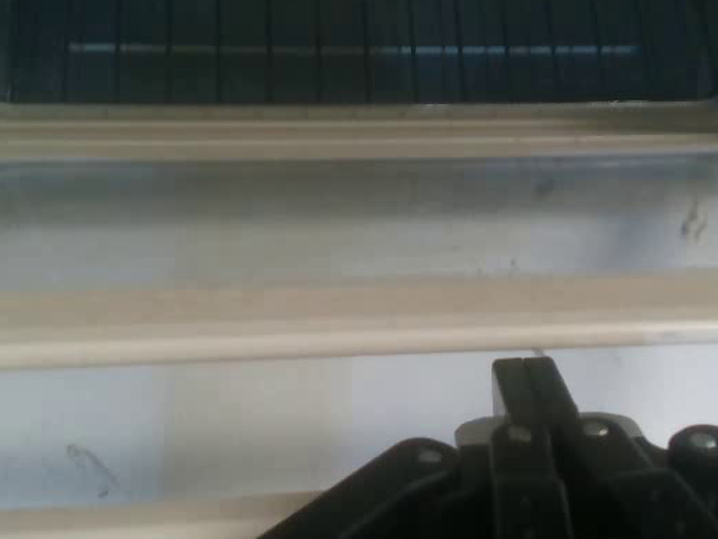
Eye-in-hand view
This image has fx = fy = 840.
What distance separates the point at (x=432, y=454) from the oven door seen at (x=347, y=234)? A straight line from the point at (x=432, y=454) to the oven door seen at (x=347, y=234) would be 27.9cm long.
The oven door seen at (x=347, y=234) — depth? The depth of the oven door seen at (x=347, y=234) is 40.8cm.
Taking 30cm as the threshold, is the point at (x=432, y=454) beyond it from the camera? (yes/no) No
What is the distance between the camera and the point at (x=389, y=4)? From the look of it, the point at (x=389, y=4) is 39.2cm from the camera.
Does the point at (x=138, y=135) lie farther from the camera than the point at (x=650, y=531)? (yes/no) Yes
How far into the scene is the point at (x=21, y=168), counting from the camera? The estimated depth of the point at (x=21, y=168) from the camera is 40.2cm.
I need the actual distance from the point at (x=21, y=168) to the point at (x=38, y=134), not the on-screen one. The Euclidean distance from the point at (x=21, y=168) to the point at (x=38, y=134) measures 2.5cm.
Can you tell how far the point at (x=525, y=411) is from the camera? The depth of the point at (x=525, y=411) is 14.8cm.
